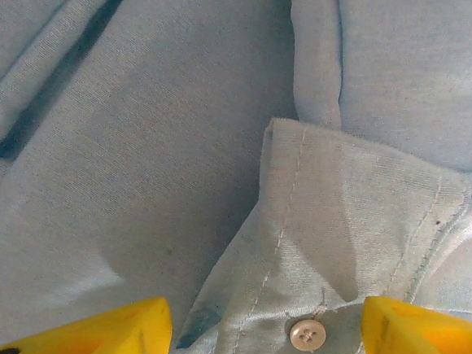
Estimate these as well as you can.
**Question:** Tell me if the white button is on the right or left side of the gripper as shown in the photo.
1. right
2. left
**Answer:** 1.

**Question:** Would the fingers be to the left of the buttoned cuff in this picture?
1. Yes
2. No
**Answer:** 1.

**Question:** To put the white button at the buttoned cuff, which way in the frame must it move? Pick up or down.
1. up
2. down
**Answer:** 1.

